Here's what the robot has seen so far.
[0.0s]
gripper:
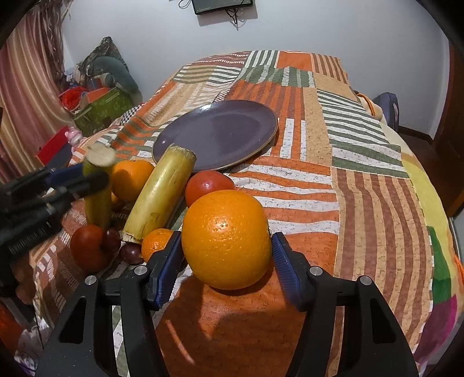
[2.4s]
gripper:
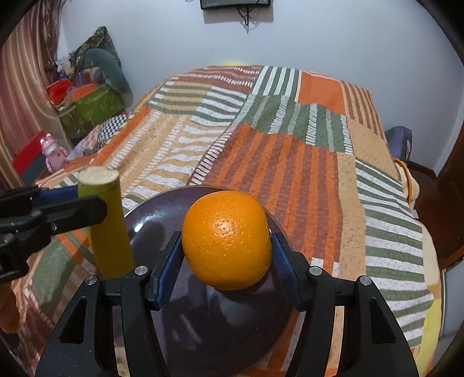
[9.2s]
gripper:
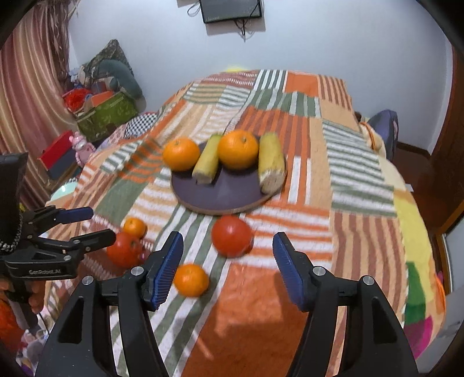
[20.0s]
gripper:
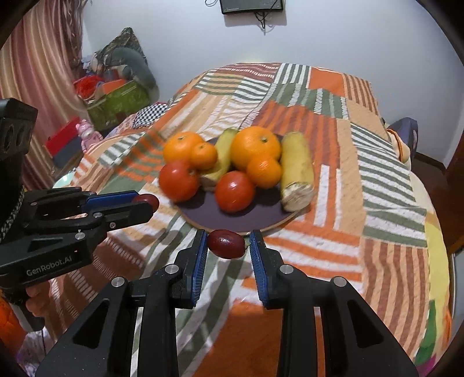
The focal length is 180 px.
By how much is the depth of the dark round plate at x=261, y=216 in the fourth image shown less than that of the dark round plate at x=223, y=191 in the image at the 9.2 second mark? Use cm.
7.9 centimetres.

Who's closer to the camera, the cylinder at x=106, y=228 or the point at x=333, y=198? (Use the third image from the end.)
The cylinder at x=106, y=228.

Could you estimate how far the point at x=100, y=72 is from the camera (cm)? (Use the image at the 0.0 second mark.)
97.9 centimetres.

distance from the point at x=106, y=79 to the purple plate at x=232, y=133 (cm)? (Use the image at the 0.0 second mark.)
154.5 centimetres.

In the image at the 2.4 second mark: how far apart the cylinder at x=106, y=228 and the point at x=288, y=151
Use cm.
23.7 centimetres.

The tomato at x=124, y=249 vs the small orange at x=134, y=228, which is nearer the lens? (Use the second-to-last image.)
The tomato.

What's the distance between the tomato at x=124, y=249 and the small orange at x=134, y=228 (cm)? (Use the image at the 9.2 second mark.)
4.4 centimetres.

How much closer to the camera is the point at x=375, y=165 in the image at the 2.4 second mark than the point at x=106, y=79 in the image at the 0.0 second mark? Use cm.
79.8 centimetres.

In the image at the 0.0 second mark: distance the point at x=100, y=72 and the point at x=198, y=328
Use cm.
177.5 centimetres.

